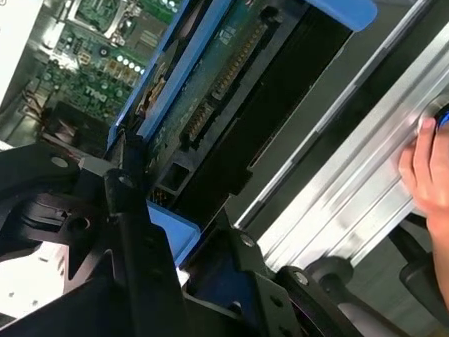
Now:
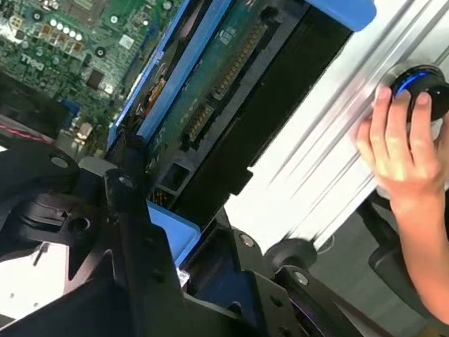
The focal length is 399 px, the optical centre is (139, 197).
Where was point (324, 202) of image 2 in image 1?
[363, 222]
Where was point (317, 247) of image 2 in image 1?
[354, 264]
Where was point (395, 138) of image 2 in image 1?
[440, 166]
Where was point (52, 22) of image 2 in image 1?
[119, 58]
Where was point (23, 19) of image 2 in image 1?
[91, 55]
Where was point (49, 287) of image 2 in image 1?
hidden
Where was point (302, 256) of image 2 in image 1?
[339, 273]
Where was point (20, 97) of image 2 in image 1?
[95, 133]
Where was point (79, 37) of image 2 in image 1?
[143, 72]
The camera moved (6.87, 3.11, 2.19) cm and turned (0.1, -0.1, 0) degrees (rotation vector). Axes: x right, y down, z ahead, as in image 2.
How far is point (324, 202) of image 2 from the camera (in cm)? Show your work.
In image 1: (363, 222)
Lens distortion: small
Without the rotation = (363, 222) rotated by (-0.1, 0.1, 0) degrees = (364, 223)
Parallax in x = 364 - 324 = 40 px
Pixels from centre = 364 - 139 = 225 px
Depth = (focal length × move right - pixels from centre × move ahead) / parallax = (399 × 6.87 - 225 × 2.19) / 40 = (2741.13 - 492.75) / 40 = 2248.38 / 40 = 56.2 cm
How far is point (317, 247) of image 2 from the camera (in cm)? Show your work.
In image 1: (354, 264)
Lens distortion: small
Without the rotation = (354, 264) rotated by (-0.1, 0.1, 0) degrees = (355, 265)
Parallax in x = 355 - 317 = 38 px
Pixels from centre = 355 - 139 = 216 px
Depth = (focal length × move right - pixels from centre × move ahead) / parallax = (399 × 6.87 - 216 × 2.19) / 38 = (2741.13 - 473.04) / 38 = 2268.09 / 38 = 59.7 cm
